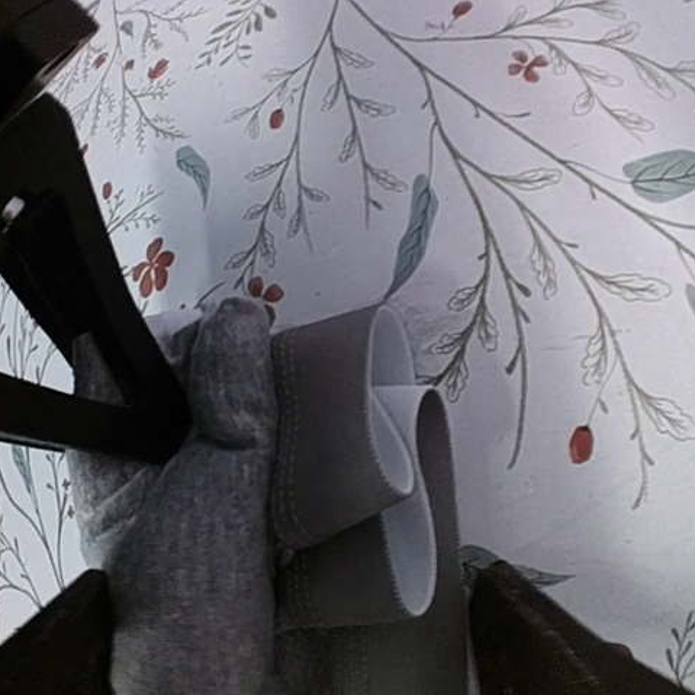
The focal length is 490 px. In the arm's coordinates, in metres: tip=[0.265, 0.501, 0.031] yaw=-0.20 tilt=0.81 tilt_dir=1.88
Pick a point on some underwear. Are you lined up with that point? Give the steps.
Underwear: pixel (192, 557)
Going straight down, the gripper lands at: (294, 596)
Gap right in the image ≈ -0.011 m
Gap up in the image ≈ 0.011 m
Image right, in the arm's axes = (cos(yaw), sin(yaw)) = (cos(-0.20), sin(-0.20)) = (0.980, -0.199)
Image up, in the arm's axes = (-sin(yaw), cos(yaw)) = (0.199, 0.980)
Move = gap right · image right + gap up · image up = -0.011 · (0.980, -0.199) + 0.011 · (0.199, 0.980) = (-0.009, 0.013) m
Target = tip + move = (0.265, 0.501) + (-0.009, 0.013) = (0.256, 0.514) m
Length of the move = √((-0.009)² + 0.013²) = 0.016 m
Lined up (within 0.02 m)? 0.016 < 0.02, so yes
